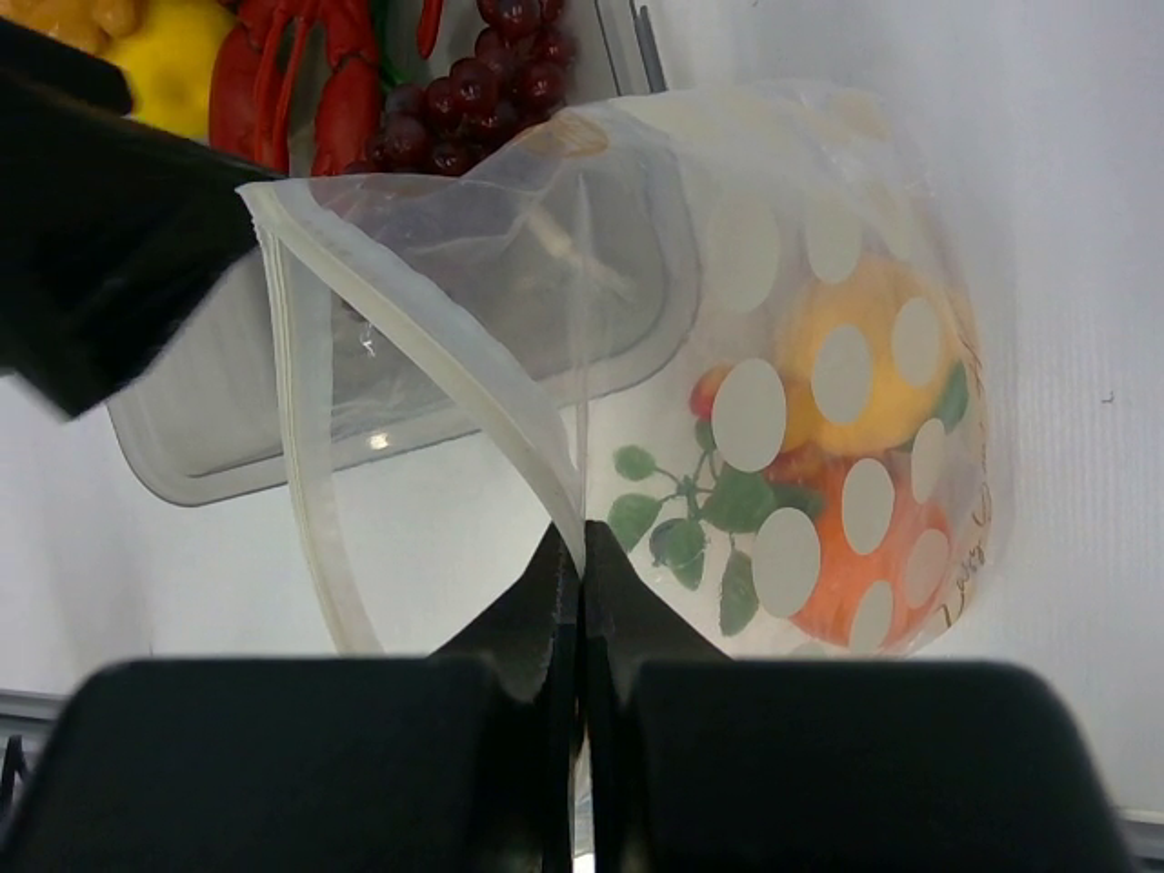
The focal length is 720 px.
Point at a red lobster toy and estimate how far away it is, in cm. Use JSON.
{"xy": [248, 90], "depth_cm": 35.2}
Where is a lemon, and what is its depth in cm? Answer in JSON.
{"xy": [164, 59], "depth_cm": 34.7}
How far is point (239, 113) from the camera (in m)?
0.355
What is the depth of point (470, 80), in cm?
31.8
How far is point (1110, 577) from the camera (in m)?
0.310
